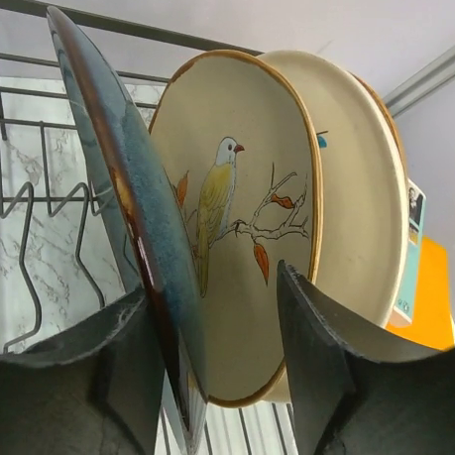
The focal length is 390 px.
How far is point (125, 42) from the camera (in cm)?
32.0
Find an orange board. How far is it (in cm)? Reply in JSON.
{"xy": [431, 328], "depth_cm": 45.6}
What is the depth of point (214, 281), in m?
0.215
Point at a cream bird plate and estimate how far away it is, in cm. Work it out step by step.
Position in the image: (233, 135)
Edges: (214, 52), (283, 357)
Size in the image = √((283 − 214)² + (357 − 52)²) = 313 px
True size ≈ 16.0 cm
Distance from the camera = focal length × true size / size in the image = 390 × 16.0 / 313 = 19.9 cm
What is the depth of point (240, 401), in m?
0.191
